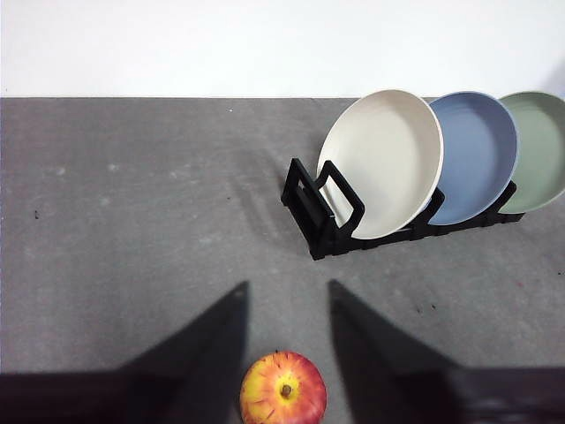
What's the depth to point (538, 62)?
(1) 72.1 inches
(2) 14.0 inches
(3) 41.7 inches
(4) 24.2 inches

3

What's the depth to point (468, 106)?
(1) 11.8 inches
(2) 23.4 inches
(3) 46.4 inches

2

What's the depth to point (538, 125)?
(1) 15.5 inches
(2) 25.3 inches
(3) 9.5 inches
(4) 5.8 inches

2

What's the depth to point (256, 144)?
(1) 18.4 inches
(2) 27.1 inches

2

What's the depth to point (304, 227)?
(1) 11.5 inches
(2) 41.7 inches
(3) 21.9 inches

3

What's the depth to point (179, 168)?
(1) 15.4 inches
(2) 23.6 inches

2

